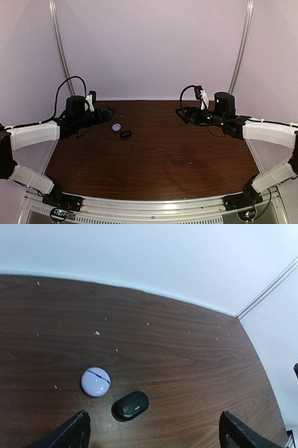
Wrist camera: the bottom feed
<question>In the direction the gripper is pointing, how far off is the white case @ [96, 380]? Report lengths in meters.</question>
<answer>0.130 m</answer>
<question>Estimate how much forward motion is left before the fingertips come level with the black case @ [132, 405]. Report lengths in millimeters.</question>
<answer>117 mm</answer>
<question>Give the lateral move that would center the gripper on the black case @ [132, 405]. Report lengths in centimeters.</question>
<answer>left by 3.7 cm</answer>
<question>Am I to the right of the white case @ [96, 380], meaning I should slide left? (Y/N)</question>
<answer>Y</answer>
